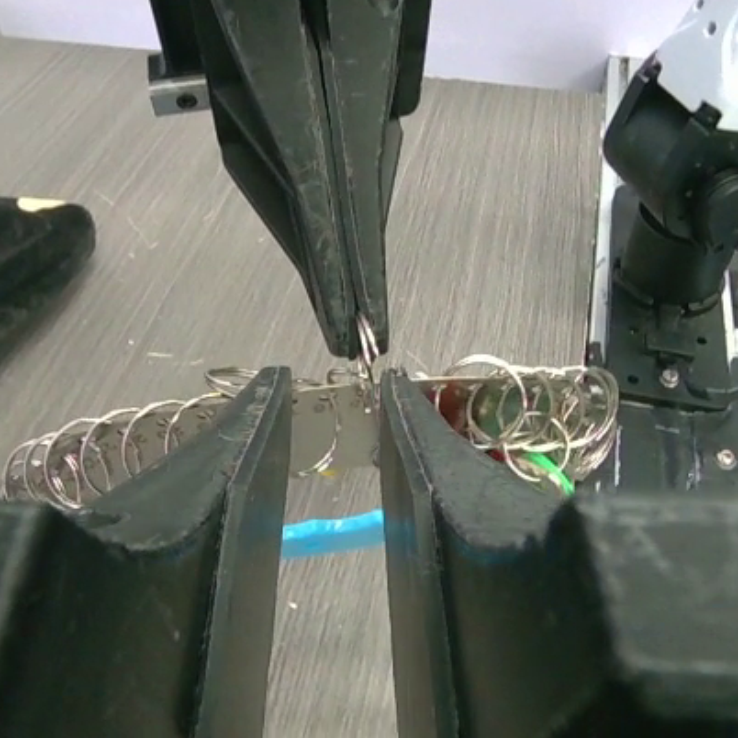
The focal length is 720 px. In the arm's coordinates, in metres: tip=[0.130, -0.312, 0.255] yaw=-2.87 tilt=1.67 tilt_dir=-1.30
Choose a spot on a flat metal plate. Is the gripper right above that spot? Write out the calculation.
Flat metal plate: at (327, 413)
Going straight down, the gripper lands at: (342, 469)
Error right in the image ≈ -0.003 m
Error up in the image ≈ 0.008 m
Image right, in the arm's axes = (cos(yaw), sin(yaw)) = (cos(-2.87), sin(-2.87)) = (-0.963, -0.268)
Image up, in the arm's axes = (-sin(yaw), cos(yaw)) = (0.268, -0.963)
Move = error right · image right + error up · image up = -0.003 · (-0.963, -0.268) + 0.008 · (0.268, -0.963) = (0.005, -0.007) m
New position = tip + move = (0.130, -0.312) + (0.005, -0.007) = (0.135, -0.319) m
Length of the move = √(0.005² + (-0.007)²) = 0.009 m
Lined up (within 0.02 m)? 0.009 < 0.02, so yes
